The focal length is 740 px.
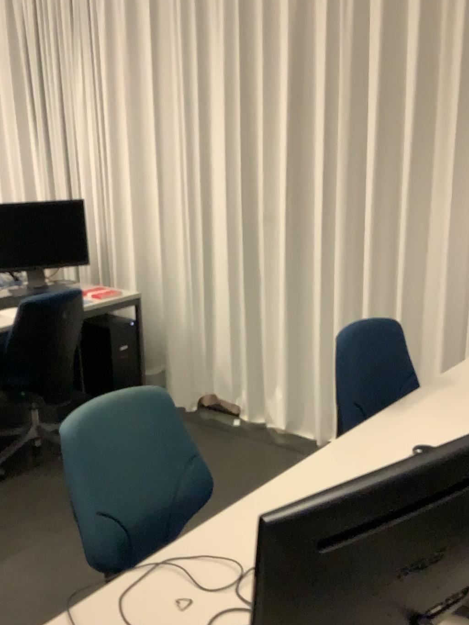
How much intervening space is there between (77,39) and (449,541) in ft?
12.7

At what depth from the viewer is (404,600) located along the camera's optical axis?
1011 millimetres

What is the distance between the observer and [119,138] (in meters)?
4.19

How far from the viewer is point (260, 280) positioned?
3771 millimetres

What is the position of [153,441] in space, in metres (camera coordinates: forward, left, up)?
(1.79, 0.20, -0.32)

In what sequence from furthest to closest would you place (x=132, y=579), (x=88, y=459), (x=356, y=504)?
1. (x=88, y=459)
2. (x=132, y=579)
3. (x=356, y=504)

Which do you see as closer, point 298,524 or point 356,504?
point 298,524

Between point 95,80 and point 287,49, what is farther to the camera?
point 95,80

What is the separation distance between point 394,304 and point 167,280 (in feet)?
4.57

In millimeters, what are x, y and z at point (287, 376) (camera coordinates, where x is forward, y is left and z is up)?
(3785, -274, -329)

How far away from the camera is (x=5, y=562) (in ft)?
8.88

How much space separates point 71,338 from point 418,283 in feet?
5.28

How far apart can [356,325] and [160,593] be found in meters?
1.26

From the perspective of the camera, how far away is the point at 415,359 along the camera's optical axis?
3335 millimetres

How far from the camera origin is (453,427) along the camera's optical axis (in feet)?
6.68

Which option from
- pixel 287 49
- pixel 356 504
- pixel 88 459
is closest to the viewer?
pixel 356 504

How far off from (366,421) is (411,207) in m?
1.28

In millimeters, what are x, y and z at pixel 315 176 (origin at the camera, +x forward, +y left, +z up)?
(3447, -370, 620)

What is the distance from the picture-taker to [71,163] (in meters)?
4.43

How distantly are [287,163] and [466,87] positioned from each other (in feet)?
2.88

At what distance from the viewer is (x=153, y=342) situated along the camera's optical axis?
434cm

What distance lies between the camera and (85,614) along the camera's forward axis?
4.06 ft
